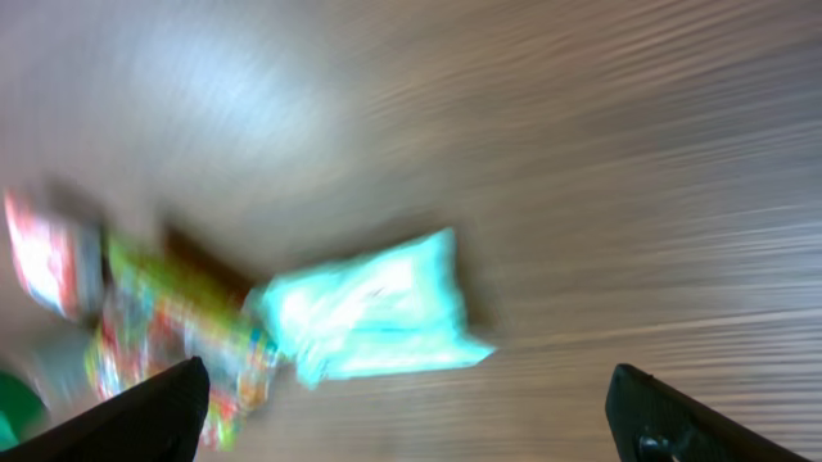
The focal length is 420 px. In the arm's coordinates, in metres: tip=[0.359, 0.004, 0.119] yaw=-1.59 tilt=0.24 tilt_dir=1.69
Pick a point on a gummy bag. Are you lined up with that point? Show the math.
Gummy bag: at (364, 315)
Going straight down, the gripper lands at: (470, 188)
Error right in the image ≈ -0.051 m
Error up in the image ≈ -0.071 m
Image right, in the arm's axes = (cos(yaw), sin(yaw)) = (cos(-1.59), sin(-1.59)) = (-0.019, -1.000)
Image up, in the arm's axes = (-sin(yaw), cos(yaw)) = (1.000, -0.019)
Move = error right × image right + error up × image up = -0.051 × (-0.019, -1.000) + (-0.071) × (1.000, -0.019) = (-0.070, 0.052) m
Goal = tip + move = (0.359, 0.004) + (-0.070, 0.052) = (0.289, 0.056) m
Length of the move = √((-0.070)² + 0.052²) = 0.087 m
Lined up (within 0.02 m)? 0.087 ≥ 0.02, so no
